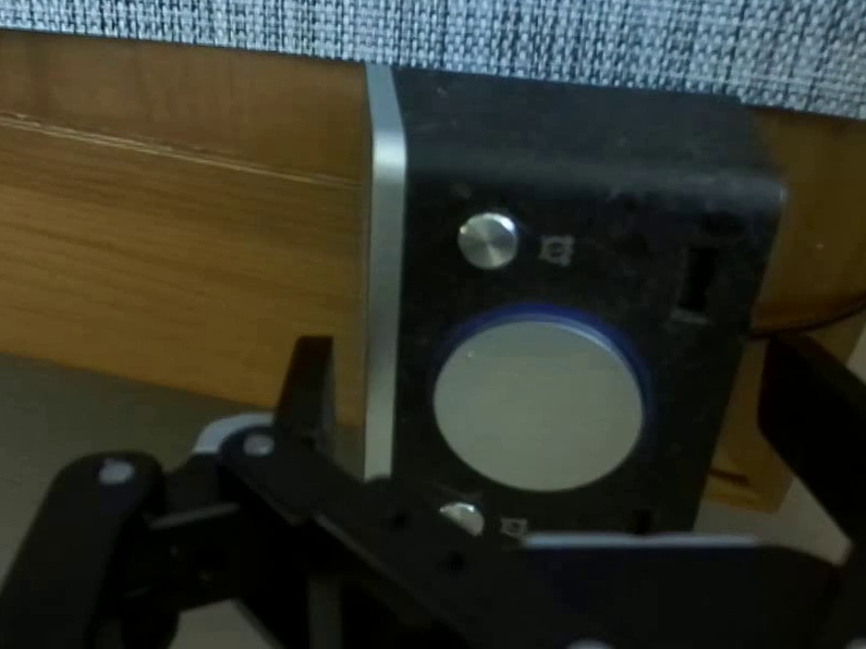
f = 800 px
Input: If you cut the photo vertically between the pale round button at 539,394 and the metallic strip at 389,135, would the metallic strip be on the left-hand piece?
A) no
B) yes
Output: B
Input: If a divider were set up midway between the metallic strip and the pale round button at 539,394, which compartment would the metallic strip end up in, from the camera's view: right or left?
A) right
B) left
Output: B
